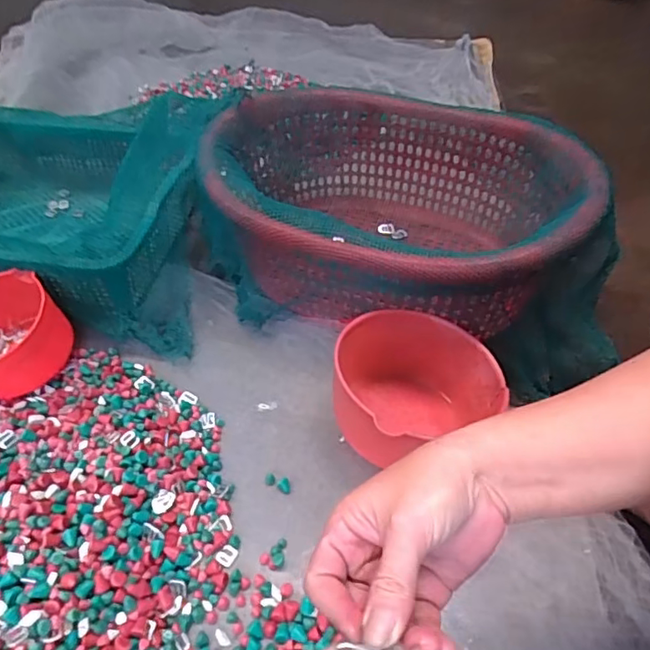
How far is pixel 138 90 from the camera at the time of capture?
128.3cm

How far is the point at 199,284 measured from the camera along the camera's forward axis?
2.620 feet

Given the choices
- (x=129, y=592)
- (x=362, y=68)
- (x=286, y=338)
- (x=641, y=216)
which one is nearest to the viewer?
(x=129, y=592)

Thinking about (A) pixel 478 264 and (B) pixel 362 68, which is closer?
(A) pixel 478 264

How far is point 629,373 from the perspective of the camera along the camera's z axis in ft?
1.01

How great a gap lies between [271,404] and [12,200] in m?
0.66

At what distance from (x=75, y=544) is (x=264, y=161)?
615mm

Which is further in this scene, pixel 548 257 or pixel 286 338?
pixel 286 338

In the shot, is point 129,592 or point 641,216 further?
point 641,216

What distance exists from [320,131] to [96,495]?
0.65 meters

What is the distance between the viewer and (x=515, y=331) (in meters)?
0.74

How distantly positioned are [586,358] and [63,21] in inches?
54.14

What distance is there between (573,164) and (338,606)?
63.0 cm

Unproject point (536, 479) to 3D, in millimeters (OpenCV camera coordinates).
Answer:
(112, 82, 282)

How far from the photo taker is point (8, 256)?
26.72 inches

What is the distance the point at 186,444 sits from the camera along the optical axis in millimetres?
632

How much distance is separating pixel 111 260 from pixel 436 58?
3.602 feet

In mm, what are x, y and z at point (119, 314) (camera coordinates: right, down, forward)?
(-274, -14, 709)

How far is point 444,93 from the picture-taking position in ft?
4.33

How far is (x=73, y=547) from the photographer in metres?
0.51

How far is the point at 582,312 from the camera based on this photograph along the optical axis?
64.9cm

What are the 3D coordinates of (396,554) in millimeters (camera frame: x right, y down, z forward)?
(33, 107, 249)

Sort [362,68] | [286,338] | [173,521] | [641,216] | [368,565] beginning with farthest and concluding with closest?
[362,68], [641,216], [286,338], [173,521], [368,565]
